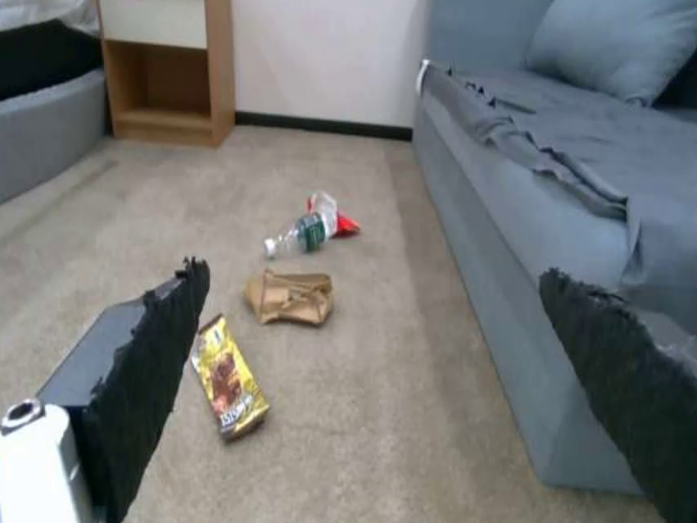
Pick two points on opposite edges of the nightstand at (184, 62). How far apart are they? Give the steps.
Physical size ≈ 47.6 cm
Opposite edges: (105, 65), (233, 61)
Apparent size = √((233 − 105)² + (65 − 61)²) = 128 px
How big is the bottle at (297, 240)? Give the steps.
Physical size ≈ 20.3 cm
Opposite edges: (269, 258), (336, 216)
Apparent size = √((336 − 269)² + (258 − 216)²) = 79 px
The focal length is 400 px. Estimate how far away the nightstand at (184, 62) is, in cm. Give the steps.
Distance = focal length × physical size / apparent size = 400 × 47.6 / 128 = 148.8 cm
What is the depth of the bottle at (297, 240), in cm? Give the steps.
Distance = focal length × physical size / apparent size = 400 × 20.3 / 79 = 102.8 cm
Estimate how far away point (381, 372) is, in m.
0.71
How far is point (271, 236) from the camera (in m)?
1.05
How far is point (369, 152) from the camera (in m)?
1.67
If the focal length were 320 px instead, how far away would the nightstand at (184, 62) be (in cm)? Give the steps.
Distance = focal length × physical size / apparent size = 320 × 47.6 / 128 = 119.0 cm
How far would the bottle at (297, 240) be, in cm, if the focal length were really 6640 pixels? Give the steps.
Distance = focal length × physical size / apparent size = 6640 × 20.3 / 79 = 1706.2 cm
